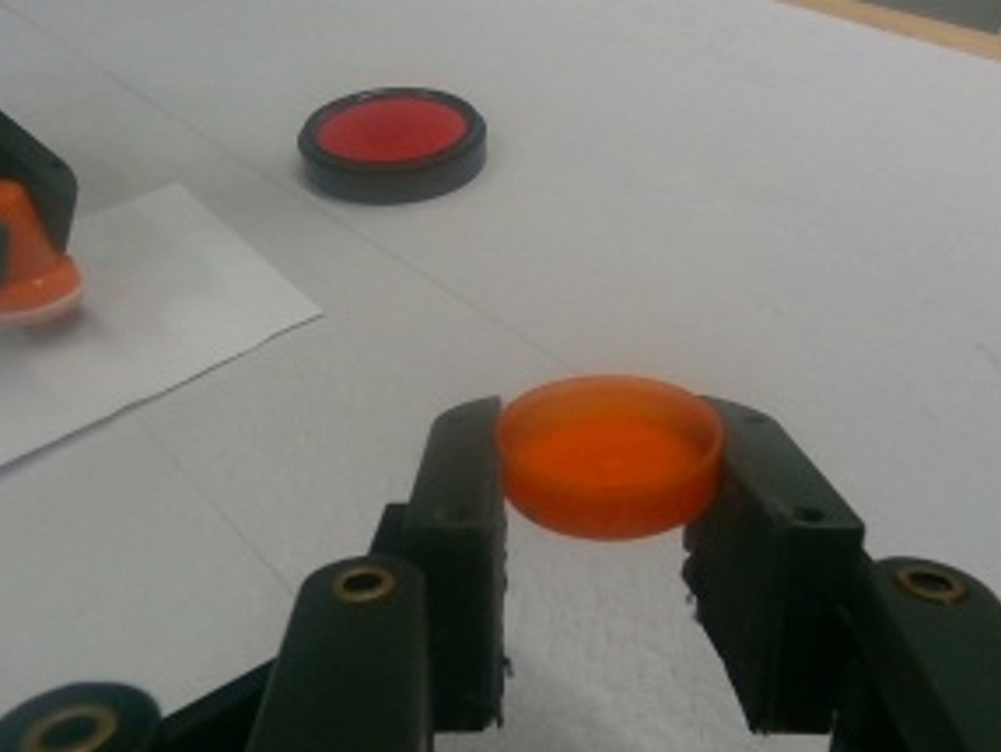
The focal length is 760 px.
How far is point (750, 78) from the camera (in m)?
0.34
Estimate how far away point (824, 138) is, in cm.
29.7
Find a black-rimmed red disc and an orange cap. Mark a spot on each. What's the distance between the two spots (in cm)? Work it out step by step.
Black-rimmed red disc: pixel (393, 138), depth ≈ 27.6 cm
Orange cap: pixel (40, 292), depth ≈ 20.2 cm
Gap across the image ≈ 10.6 cm
Depth gap = 27.6 - 20.2 = 7.4 cm
Distance = √(gap across the image² + depth gap²) = √(10.6² + 7.4²) = 12.9 cm
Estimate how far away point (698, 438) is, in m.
0.10
